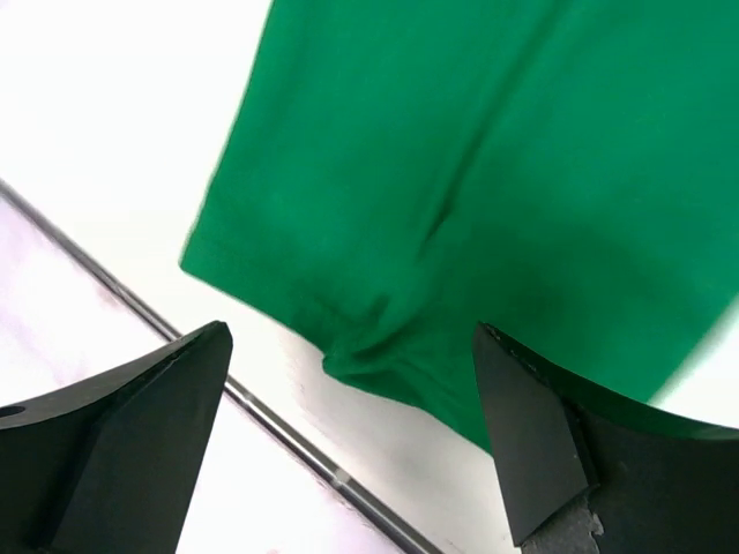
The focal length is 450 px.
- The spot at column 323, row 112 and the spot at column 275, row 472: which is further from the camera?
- the spot at column 275, row 472
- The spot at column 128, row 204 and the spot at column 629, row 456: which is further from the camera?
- the spot at column 128, row 204
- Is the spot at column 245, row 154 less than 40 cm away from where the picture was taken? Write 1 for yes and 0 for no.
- 1
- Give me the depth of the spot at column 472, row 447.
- ~20.4 cm
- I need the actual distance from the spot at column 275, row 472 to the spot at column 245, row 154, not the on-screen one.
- ~16.8 cm
